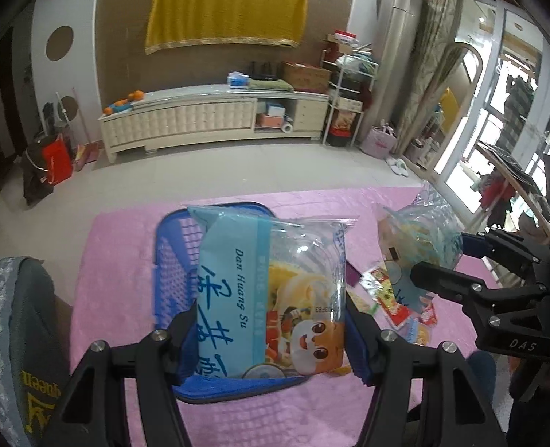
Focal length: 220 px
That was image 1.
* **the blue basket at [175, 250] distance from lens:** 310 mm
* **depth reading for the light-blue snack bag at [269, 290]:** 95 mm
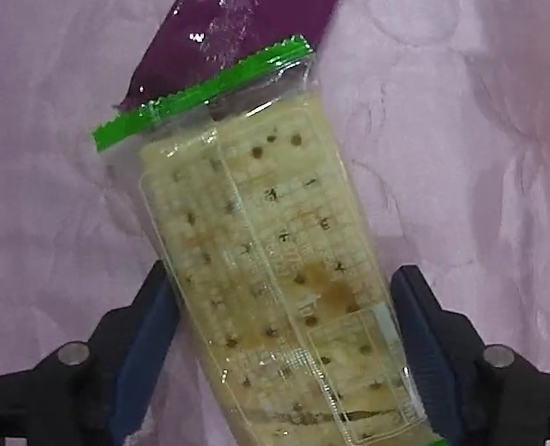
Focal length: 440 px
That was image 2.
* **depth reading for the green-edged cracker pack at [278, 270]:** 107 mm
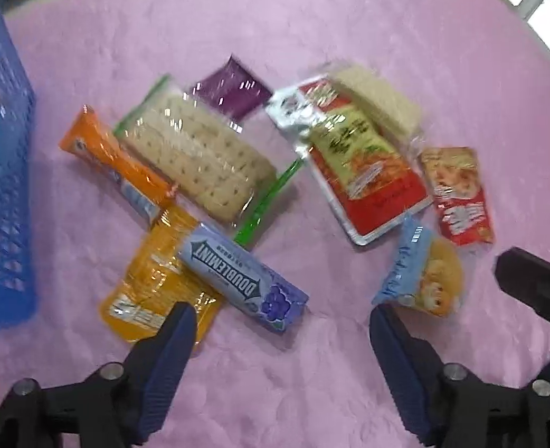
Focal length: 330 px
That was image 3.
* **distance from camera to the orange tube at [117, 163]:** 179 mm
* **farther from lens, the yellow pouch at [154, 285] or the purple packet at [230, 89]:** the purple packet
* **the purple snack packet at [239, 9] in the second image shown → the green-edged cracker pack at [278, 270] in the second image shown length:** 74 mm
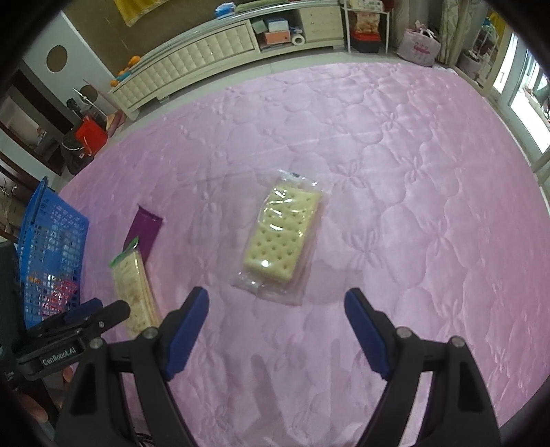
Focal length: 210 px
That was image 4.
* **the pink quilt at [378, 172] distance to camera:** 194 mm
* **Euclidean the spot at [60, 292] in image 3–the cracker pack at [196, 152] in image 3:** 126 mm
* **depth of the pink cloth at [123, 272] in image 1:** 346 mm
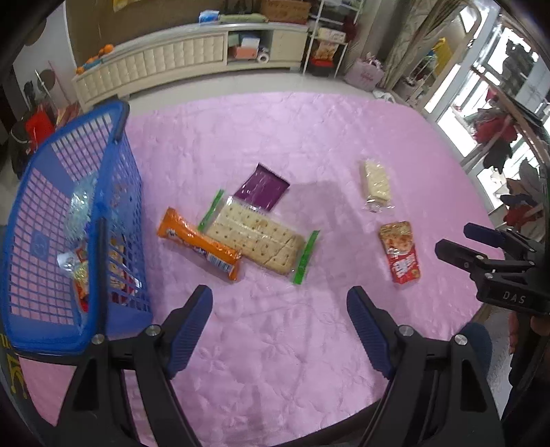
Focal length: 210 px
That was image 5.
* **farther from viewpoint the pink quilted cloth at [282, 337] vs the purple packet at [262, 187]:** the purple packet
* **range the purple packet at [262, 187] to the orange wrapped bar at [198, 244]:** 112 mm
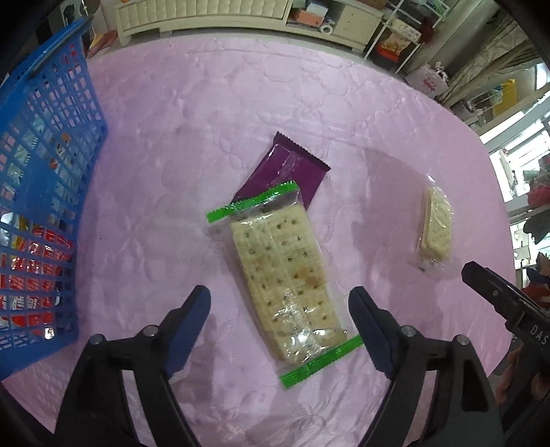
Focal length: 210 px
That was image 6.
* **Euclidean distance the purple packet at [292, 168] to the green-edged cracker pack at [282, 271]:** 77 mm
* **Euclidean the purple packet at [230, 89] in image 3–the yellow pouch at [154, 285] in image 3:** 148 mm
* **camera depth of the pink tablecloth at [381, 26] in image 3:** 282 mm
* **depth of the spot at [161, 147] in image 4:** 285 mm
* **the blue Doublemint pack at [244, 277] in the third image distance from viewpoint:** 178 mm
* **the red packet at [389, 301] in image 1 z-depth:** 383 mm
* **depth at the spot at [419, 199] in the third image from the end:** 176 mm
